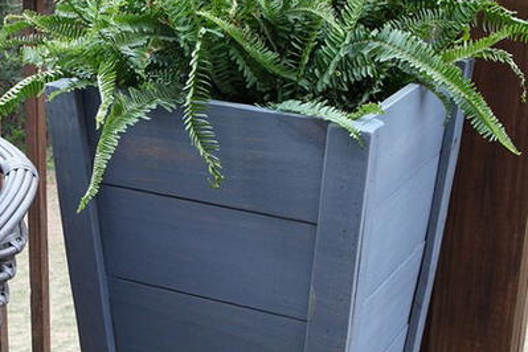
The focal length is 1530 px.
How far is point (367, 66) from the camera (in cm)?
209.4
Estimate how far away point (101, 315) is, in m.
2.273
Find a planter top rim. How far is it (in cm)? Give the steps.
Location: (360, 125)
Edges: (45, 93), (432, 93)
Size in pixels = 432 - 45 = 387 px
Physical size: about 51.3 cm
Distance = focal length * physical size / size in pixels = 1530 * 51.3 / 387 = 202.8 cm
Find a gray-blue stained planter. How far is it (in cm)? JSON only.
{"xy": [254, 340], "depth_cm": 216.9}
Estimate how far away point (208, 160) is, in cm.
206.9
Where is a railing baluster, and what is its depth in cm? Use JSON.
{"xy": [39, 219], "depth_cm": 294.7}
